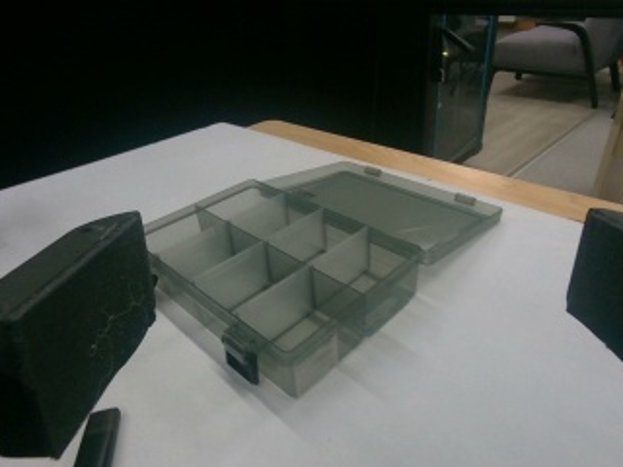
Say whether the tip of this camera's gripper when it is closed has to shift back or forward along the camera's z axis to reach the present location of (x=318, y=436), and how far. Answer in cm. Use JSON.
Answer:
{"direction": "forward", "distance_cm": 11.4}

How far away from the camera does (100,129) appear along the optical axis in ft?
2.814

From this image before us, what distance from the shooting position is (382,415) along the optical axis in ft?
0.764

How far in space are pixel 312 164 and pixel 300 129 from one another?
7.66 inches

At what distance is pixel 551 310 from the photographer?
0.288 metres

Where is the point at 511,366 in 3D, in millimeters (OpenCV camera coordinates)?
(122, 81, 252)

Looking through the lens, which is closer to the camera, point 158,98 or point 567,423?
point 567,423

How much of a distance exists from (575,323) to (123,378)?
297 mm

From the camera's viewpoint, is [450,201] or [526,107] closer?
[450,201]

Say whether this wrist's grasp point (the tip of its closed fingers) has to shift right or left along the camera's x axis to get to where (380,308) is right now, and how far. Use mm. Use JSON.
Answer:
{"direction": "right", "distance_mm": 32}

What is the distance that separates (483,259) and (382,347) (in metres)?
0.130

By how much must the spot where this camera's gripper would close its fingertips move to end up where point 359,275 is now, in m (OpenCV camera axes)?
(0.024, 0.027, 0.225)

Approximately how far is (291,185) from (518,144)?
2248mm

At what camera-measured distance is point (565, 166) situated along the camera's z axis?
2029 millimetres

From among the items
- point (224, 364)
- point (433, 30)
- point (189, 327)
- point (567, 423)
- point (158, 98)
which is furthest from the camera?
point (433, 30)

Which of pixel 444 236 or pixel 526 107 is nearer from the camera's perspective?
pixel 444 236

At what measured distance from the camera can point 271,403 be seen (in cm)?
24.6

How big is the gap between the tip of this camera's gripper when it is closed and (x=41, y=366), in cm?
7.4

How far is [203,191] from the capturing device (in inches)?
19.54

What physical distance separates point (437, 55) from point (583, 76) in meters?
2.058

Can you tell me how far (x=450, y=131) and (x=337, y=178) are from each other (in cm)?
152.2

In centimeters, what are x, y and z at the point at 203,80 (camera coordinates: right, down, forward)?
(-25.3, -35.9, 100.4)

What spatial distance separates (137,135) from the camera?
0.917 metres

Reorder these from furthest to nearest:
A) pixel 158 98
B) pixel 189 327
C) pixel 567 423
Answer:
pixel 158 98
pixel 189 327
pixel 567 423

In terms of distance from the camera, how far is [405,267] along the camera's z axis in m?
0.283

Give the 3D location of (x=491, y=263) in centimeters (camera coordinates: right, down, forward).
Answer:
(14.8, 2.5, 34.0)

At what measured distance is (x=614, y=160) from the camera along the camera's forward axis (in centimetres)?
131.2
